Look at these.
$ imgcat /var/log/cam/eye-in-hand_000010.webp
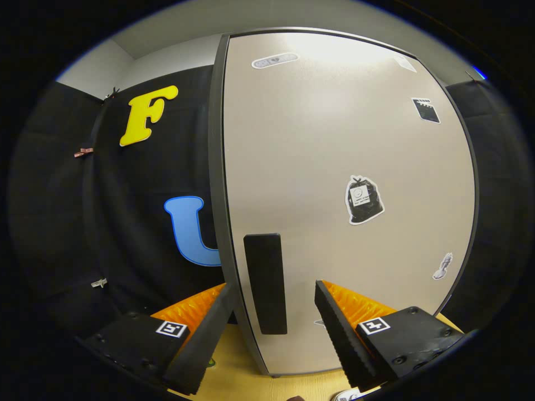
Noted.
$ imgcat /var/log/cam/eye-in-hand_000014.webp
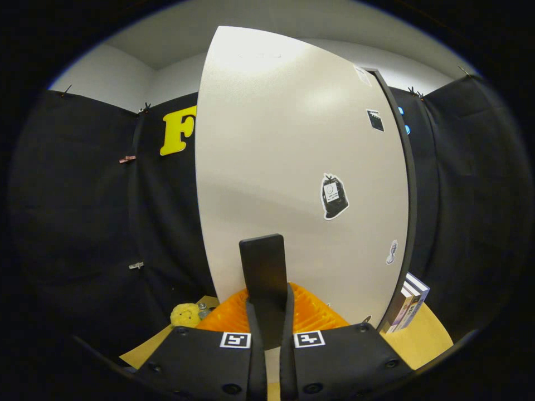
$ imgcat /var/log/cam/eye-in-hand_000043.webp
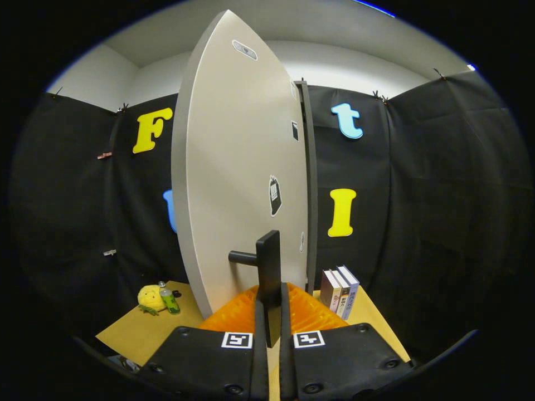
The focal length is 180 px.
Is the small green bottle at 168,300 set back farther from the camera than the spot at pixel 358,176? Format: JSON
{"estimate": false}

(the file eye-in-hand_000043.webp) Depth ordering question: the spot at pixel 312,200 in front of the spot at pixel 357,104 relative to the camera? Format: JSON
{"estimate": true}

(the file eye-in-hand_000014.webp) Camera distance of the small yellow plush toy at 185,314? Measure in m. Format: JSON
{"estimate_m": 0.524}

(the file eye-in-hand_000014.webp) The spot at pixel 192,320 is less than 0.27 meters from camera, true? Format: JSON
{"estimate": false}

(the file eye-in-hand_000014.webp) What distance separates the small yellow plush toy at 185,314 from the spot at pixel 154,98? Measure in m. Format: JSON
{"estimate_m": 1.445}

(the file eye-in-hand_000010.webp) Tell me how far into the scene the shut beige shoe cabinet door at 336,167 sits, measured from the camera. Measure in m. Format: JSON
{"estimate_m": 0.177}

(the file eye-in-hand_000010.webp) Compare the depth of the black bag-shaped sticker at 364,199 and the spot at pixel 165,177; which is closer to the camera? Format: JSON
{"estimate": "black bag-shaped sticker at 364,199"}

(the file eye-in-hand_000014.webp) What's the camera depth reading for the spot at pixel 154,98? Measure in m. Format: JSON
{"estimate_m": 0.885}

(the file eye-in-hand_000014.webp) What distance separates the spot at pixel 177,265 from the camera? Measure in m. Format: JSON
{"estimate_m": 0.843}

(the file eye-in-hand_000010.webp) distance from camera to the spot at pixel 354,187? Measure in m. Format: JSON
{"estimate_m": 0.178}

